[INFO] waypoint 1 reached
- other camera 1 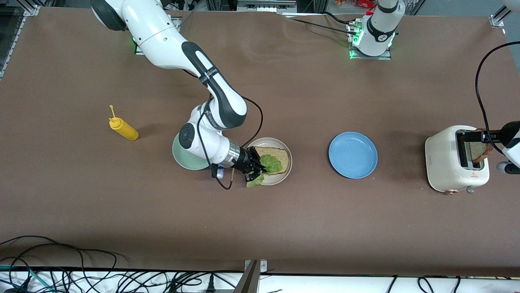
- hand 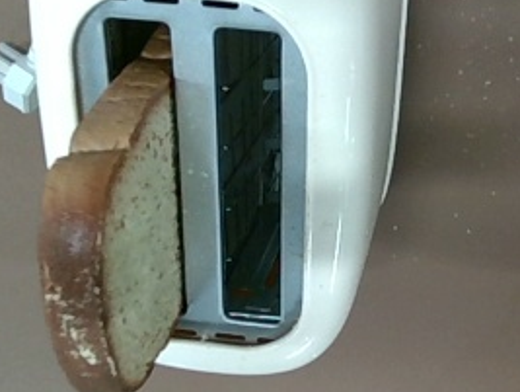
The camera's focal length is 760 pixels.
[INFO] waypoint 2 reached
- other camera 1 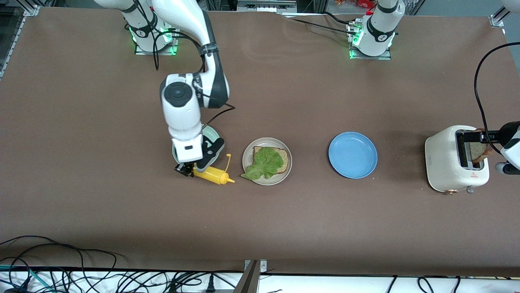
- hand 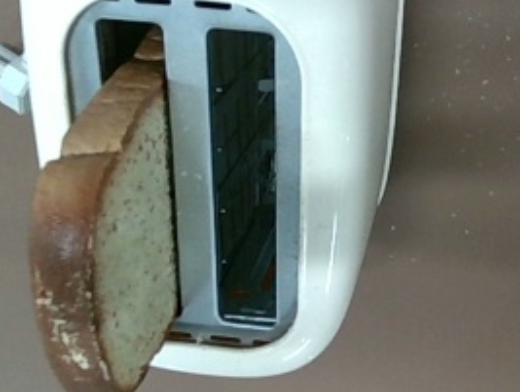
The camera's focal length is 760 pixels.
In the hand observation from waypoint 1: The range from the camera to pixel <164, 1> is 277 mm.
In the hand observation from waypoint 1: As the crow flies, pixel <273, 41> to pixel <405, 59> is 142 mm.
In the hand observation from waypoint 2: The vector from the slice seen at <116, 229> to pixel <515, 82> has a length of 255 mm.
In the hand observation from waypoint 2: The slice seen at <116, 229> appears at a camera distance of 257 mm.
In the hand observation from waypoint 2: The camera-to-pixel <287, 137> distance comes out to 285 mm.
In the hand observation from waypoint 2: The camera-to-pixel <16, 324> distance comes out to 580 mm.
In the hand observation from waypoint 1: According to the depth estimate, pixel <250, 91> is 315 mm from the camera.
